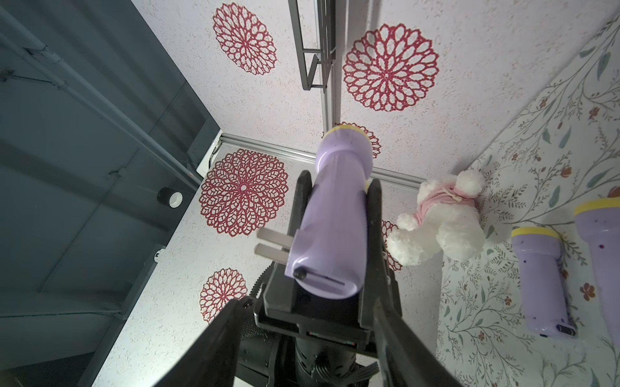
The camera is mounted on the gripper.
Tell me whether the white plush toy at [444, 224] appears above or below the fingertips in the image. above
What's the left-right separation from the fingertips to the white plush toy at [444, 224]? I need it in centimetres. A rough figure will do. right 26 cm
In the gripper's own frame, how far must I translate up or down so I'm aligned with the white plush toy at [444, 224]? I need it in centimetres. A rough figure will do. down 15 cm
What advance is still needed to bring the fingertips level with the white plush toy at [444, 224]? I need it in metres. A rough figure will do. approximately 0.28 m
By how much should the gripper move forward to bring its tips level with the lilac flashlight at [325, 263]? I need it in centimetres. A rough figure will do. approximately 1 cm
